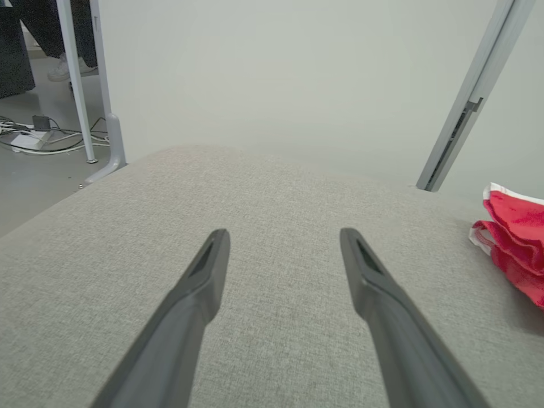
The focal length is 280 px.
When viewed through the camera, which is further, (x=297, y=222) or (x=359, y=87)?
(x=359, y=87)

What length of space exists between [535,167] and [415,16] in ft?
1.659

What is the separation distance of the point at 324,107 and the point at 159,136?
55.2 centimetres

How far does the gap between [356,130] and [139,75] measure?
2.176 feet

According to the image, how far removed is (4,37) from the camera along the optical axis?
61.55 inches

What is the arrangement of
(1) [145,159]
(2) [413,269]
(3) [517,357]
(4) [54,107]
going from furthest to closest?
(4) [54,107] → (1) [145,159] → (2) [413,269] → (3) [517,357]

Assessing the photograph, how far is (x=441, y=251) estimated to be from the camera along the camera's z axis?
0.955 ft

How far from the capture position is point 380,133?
0.758 m

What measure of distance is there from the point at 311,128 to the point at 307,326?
0.685 m

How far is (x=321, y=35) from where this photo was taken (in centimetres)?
68.7

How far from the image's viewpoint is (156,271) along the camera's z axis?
23.4cm

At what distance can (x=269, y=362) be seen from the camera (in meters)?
0.178

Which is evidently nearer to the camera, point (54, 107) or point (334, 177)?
point (334, 177)

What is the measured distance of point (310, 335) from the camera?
194 mm

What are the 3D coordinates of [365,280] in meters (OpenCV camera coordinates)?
(0.027, 0.022, 0.077)

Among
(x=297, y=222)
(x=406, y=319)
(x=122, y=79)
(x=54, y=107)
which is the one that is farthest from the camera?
(x=54, y=107)

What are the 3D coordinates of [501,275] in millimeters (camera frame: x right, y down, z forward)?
(241, 75, 267)

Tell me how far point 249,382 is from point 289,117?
2.414 feet

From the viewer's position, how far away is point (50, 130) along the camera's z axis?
135.8 centimetres

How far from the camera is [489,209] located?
0.973ft

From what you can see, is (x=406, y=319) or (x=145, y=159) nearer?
(x=406, y=319)

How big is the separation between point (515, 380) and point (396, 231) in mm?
172

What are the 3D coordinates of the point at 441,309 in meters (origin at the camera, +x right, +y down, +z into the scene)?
(0.145, 0.091, 0.222)
